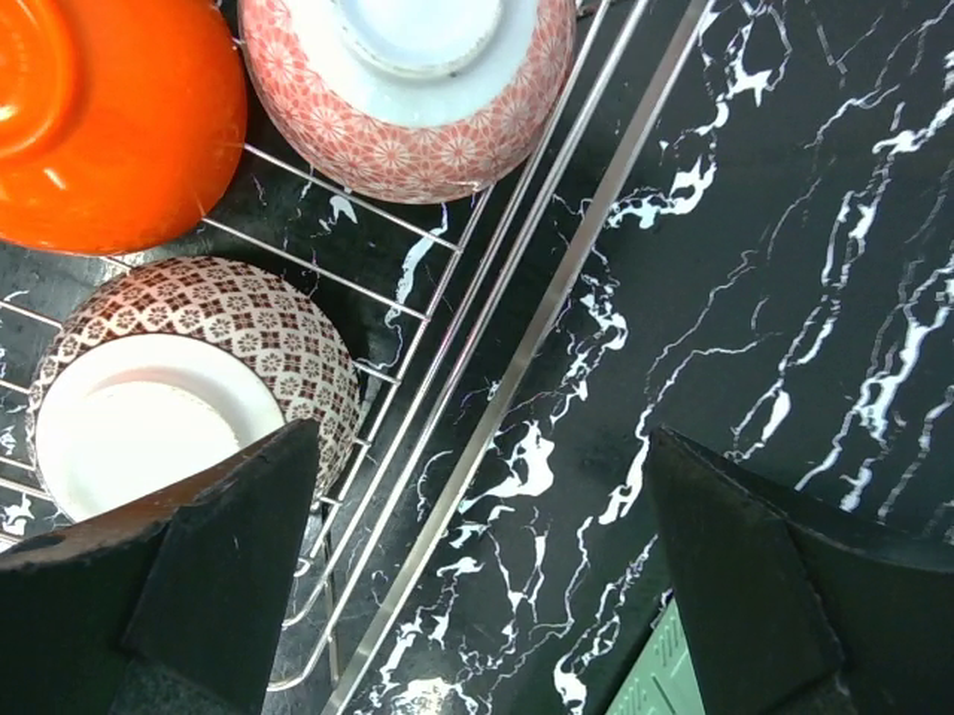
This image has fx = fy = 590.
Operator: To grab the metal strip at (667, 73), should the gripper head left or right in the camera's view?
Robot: right
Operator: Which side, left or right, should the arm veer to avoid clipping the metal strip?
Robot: left
